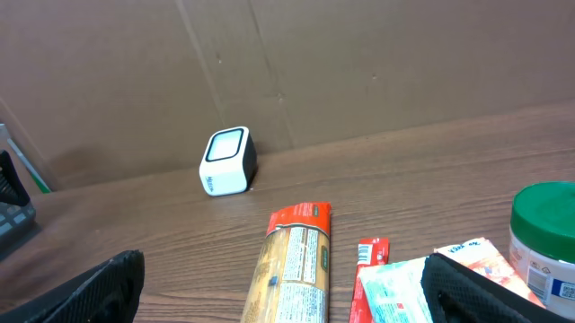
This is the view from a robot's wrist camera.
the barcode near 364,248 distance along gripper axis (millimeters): 183
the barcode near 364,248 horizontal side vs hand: right
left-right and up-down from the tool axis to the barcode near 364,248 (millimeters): 87 to the right and 153 down
